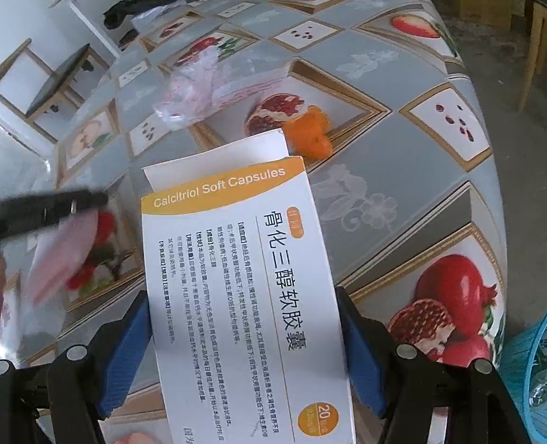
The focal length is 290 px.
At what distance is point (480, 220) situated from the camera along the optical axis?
14.0 centimetres

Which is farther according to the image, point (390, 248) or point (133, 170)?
point (133, 170)

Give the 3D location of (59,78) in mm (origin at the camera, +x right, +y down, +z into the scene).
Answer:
(-984, -690, 974)

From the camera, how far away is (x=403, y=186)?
0.537 feet

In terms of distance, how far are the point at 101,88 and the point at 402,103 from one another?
49.7 centimetres

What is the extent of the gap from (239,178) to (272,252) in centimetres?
3.3

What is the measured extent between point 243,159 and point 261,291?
0.057 m

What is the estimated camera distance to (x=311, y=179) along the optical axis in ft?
0.629

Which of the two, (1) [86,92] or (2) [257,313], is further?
(1) [86,92]

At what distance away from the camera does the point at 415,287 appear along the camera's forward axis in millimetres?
135

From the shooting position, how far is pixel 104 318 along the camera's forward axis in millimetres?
196

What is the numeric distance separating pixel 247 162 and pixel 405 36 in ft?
0.804

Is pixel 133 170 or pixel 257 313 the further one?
pixel 133 170

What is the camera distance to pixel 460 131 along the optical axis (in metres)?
0.167

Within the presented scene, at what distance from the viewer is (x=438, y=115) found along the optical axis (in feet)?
0.579

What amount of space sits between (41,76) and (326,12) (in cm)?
166.2

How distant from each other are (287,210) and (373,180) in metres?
0.091

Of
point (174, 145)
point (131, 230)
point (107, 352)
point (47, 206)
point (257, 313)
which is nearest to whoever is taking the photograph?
point (107, 352)

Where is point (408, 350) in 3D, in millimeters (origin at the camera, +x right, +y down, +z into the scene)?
(42, 38, 75)

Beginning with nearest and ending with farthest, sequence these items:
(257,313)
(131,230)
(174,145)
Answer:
1. (257,313)
2. (131,230)
3. (174,145)

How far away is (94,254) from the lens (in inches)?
9.16

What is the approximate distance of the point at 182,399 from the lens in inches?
3.58

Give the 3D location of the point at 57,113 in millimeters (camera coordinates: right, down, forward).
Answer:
(-1054, -550, 1073)
